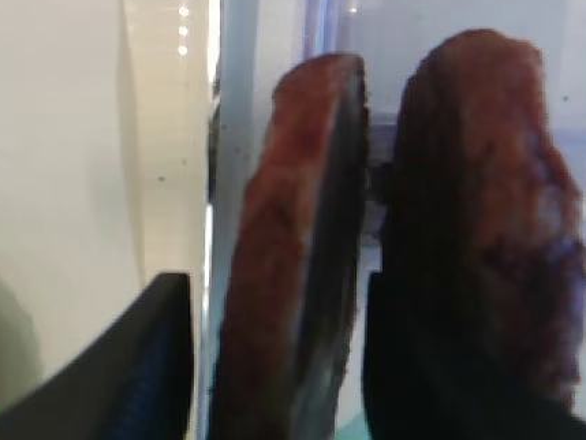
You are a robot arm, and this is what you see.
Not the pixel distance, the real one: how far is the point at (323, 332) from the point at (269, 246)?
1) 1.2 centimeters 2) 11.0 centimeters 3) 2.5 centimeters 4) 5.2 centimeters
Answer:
3
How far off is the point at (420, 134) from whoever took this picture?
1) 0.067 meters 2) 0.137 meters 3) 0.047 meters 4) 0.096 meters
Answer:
2
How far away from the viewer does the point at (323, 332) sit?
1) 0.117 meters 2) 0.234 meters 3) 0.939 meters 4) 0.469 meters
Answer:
1
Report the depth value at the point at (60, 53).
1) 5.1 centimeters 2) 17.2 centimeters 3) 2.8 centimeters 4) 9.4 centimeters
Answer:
2
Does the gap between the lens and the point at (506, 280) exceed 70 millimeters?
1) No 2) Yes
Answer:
2
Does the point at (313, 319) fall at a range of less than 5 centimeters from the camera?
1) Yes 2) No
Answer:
2
